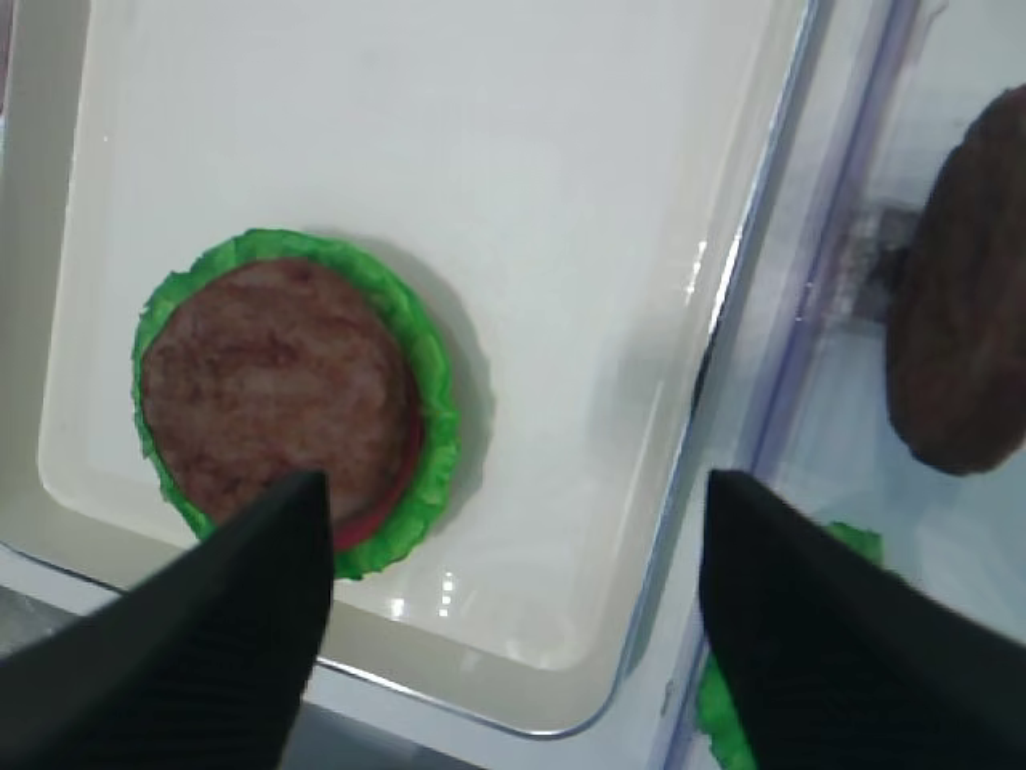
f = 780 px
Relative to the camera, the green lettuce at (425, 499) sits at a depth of 257 mm.
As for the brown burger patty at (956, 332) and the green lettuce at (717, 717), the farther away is the green lettuce.
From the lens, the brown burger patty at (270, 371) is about 241 mm away.
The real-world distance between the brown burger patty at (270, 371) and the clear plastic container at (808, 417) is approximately 171 mm.
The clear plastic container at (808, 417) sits 254 mm from the camera.
